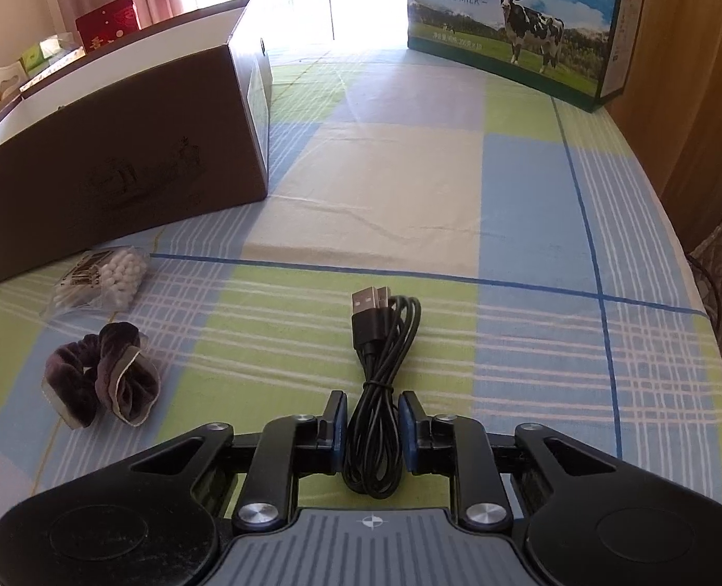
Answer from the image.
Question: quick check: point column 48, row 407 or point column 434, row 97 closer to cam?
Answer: point column 48, row 407

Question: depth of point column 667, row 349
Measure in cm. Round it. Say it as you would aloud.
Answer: seventeen centimetres

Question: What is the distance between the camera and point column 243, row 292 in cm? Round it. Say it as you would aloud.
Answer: twenty-two centimetres

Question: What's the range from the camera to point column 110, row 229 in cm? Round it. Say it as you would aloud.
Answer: twenty-six centimetres

